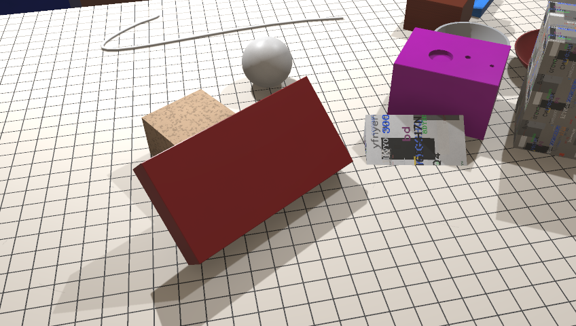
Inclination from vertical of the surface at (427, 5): 0 deg
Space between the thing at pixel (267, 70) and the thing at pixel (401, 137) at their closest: 4 inches
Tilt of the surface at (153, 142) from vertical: 0 deg
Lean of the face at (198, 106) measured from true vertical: 90 deg
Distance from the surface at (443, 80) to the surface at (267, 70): 7 inches
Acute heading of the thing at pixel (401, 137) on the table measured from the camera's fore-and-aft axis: 87 deg
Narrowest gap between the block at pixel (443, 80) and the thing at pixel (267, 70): 5 inches
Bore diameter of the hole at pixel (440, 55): 1 inch
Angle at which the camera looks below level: 42 deg
